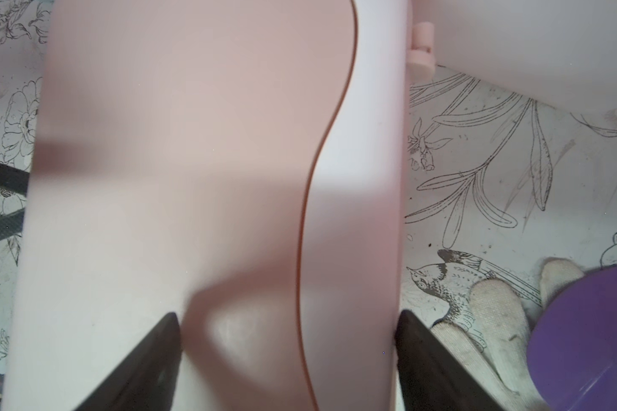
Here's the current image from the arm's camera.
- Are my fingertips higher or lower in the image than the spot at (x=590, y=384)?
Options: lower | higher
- higher
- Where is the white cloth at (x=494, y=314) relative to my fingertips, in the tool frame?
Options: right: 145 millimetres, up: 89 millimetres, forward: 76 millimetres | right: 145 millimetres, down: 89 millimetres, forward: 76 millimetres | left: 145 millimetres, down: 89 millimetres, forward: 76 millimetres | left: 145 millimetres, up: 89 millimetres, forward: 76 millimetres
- right: 145 millimetres, down: 89 millimetres, forward: 76 millimetres
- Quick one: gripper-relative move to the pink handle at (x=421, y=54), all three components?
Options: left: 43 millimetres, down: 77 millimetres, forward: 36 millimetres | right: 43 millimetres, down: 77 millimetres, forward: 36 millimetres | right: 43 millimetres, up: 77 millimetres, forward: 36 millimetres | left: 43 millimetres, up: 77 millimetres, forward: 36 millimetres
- right: 43 millimetres, up: 77 millimetres, forward: 36 millimetres
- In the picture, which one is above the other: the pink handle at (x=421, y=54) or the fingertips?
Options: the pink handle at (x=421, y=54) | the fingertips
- the pink handle at (x=421, y=54)
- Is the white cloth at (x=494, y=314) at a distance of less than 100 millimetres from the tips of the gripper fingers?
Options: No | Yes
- No
